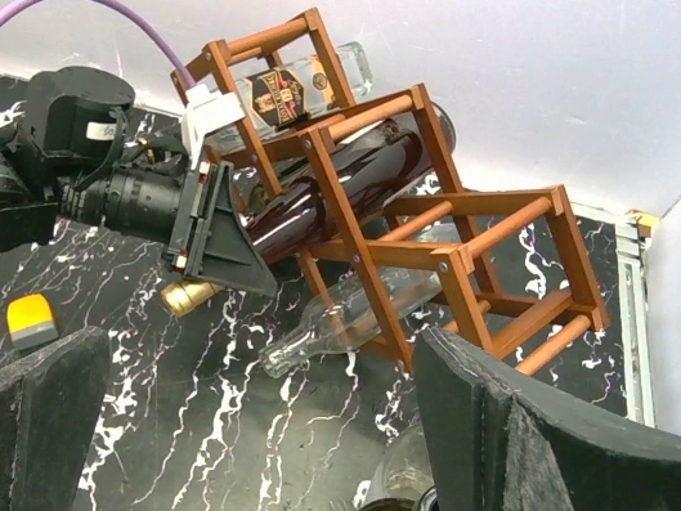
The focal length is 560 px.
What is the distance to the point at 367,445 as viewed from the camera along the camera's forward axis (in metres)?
0.54

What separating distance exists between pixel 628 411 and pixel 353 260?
0.35 m

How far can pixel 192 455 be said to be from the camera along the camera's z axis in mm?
507

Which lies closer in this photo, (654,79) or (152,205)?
(152,205)

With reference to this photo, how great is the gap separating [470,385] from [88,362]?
0.286ft

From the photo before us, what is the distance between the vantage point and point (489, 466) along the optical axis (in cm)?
9.8

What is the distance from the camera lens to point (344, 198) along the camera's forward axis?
1.526 ft

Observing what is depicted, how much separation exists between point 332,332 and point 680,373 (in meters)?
0.38

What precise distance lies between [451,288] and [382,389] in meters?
0.22

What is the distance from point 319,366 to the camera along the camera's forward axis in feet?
1.92

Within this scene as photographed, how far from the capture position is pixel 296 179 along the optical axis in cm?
53.4

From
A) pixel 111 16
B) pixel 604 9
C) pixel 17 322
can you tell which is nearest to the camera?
pixel 17 322

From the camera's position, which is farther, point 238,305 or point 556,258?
point 556,258

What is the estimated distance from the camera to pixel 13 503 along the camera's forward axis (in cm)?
9.1

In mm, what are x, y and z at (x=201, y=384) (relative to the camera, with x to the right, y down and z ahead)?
(-142, 131, 552)

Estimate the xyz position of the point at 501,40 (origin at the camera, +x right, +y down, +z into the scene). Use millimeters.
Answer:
(182, -246, 664)

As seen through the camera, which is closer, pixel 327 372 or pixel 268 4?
pixel 327 372

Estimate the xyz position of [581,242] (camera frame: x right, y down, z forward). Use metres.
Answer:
(0.189, -0.010, 0.459)

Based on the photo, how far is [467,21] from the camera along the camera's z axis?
0.66 metres

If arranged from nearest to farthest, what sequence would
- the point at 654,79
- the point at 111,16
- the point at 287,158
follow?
the point at 287,158 < the point at 654,79 < the point at 111,16

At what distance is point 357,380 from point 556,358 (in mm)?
224

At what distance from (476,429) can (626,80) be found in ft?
2.22

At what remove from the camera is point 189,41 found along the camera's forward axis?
2.459 ft
